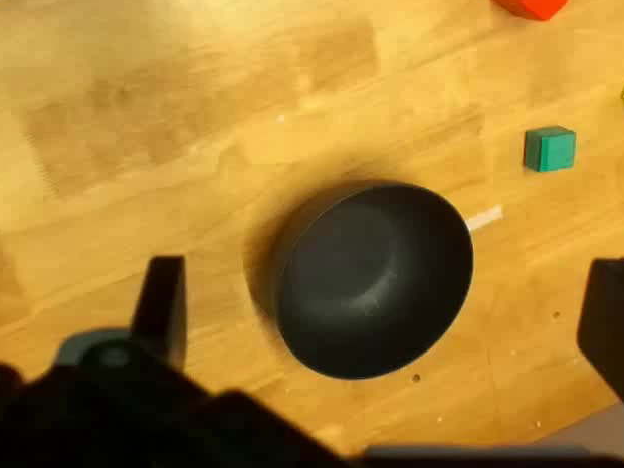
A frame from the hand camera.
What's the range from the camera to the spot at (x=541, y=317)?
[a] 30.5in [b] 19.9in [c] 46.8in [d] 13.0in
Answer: [a]
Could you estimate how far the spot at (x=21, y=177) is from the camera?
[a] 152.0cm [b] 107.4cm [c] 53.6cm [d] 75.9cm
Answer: [c]
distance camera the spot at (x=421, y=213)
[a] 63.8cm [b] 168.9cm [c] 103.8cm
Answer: [a]
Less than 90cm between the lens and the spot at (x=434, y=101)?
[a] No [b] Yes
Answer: [b]
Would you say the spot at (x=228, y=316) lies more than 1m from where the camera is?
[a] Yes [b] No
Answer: [b]
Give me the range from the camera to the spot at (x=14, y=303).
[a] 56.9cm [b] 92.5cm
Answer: [a]
